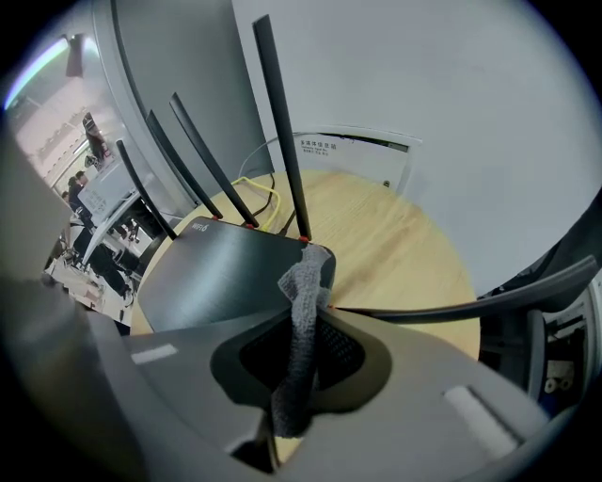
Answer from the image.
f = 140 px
**What is the depth value of the router near (222, 279)?**
13.6 centimeters

**Check which of the white label near (353, 142) and the cloth near (303, 315) is farther from the camera.**
the white label

**Give me the direct distance from the router near (222, 279) to point (182, 226).**
26.5 centimeters

**what depth is point (281, 257) at**
14.3 centimeters

**Give an estimate of the distance between the white label near (353, 142) and the cloth near (303, 315).**
32.9 centimeters

**How much larger is the depth of point (371, 119) than that of point (315, 306)?**
12.6 centimeters

